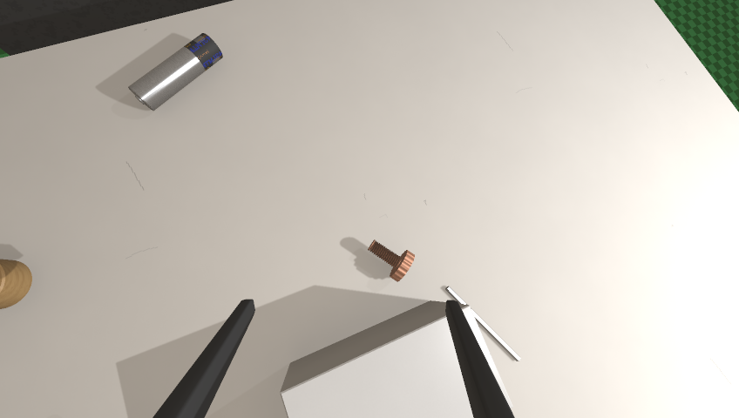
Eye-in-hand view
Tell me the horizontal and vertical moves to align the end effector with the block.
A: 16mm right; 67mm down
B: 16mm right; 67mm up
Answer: A
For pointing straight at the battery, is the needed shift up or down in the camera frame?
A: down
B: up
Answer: B
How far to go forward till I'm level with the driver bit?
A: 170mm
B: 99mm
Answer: B
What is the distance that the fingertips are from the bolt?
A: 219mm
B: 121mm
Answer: B
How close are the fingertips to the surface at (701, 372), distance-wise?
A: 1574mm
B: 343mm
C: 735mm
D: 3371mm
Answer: B
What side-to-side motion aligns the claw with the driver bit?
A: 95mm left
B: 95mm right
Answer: B
